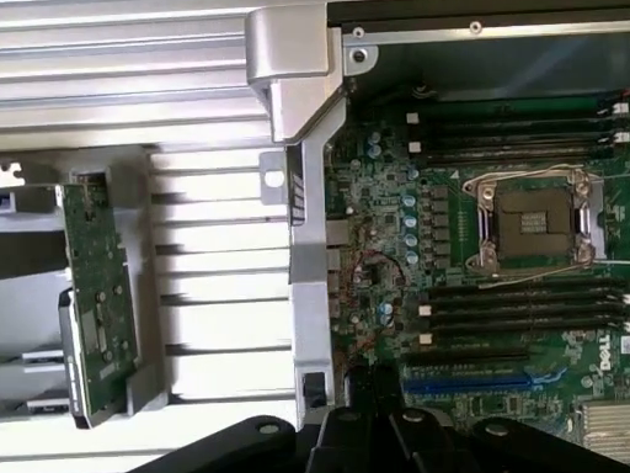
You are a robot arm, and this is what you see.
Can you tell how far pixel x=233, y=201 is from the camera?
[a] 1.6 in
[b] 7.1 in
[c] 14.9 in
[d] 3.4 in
c
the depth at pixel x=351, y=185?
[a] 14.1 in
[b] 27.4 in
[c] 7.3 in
a
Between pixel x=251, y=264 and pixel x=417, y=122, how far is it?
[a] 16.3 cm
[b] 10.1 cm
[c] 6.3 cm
a
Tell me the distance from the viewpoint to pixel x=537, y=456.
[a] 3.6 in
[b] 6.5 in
a
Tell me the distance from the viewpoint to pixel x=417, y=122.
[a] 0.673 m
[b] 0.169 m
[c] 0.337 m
c
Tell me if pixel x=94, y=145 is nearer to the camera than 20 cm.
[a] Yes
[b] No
b
